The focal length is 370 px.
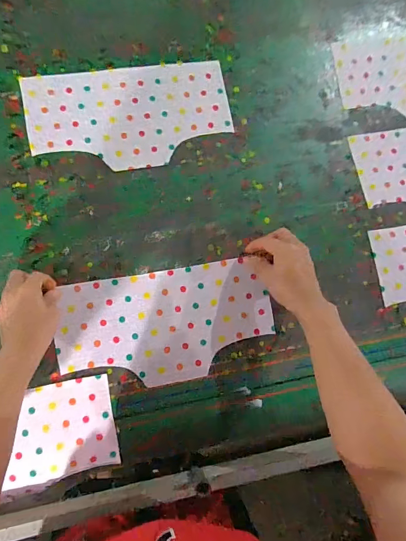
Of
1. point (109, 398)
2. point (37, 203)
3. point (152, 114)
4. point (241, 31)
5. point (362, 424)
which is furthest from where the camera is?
point (241, 31)

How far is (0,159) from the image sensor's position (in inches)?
22.10

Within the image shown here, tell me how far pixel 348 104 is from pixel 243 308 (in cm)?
40.3

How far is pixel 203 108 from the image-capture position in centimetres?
65.3

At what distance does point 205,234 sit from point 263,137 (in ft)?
0.644

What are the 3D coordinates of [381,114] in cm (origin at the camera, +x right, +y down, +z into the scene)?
(29.4, -25.4, 71.5)

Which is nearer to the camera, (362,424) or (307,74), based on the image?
(362,424)

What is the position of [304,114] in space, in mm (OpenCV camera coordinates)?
(164, -253, 696)

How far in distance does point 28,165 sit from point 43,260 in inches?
5.88

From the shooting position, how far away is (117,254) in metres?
0.566

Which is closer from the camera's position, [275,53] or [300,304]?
[300,304]

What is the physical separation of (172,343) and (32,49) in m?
0.516

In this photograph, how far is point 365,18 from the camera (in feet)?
2.518

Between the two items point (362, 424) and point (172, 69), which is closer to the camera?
point (362, 424)

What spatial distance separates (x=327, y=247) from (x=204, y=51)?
1.253ft

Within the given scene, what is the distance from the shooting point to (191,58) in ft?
2.205

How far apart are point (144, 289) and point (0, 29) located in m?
0.478

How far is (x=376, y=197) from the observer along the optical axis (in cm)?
67.6

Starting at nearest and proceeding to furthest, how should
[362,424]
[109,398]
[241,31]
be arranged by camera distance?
1. [362,424]
2. [109,398]
3. [241,31]

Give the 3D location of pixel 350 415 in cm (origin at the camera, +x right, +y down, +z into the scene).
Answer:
(17.4, 17.7, 44.7)

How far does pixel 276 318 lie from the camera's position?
59.5 centimetres

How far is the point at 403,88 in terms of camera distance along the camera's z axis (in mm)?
736

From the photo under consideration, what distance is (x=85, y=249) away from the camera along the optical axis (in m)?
0.558
